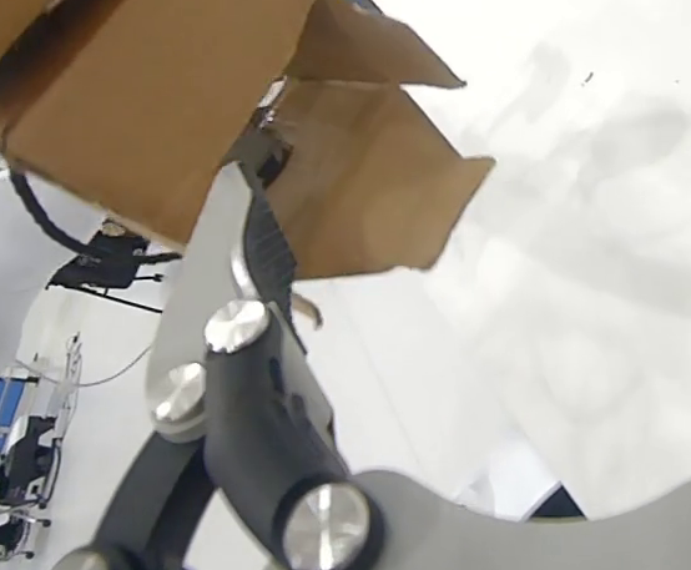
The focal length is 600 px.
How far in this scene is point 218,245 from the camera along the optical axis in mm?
113

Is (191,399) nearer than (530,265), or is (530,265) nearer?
(191,399)

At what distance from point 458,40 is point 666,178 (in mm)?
289

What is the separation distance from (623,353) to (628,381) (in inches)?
0.56

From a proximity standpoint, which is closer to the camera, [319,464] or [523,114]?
[319,464]

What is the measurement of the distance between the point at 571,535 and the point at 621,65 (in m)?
0.35

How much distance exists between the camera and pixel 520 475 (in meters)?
0.81

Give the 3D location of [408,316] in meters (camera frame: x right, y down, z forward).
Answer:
(0.195, 0.095, 1.822)

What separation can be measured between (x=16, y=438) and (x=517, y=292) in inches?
217.60

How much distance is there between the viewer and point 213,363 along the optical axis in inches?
3.72

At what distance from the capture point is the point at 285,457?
8.0 centimetres

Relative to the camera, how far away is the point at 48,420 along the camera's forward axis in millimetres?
5286

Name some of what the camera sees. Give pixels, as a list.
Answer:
- carton (135, 84)

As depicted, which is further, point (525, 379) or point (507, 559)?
point (525, 379)

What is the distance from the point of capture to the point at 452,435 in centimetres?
156.1

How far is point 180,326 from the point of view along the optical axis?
4.04 inches

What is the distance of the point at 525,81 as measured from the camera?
422mm

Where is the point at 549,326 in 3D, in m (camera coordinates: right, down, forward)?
(0.125, 0.029, 0.364)
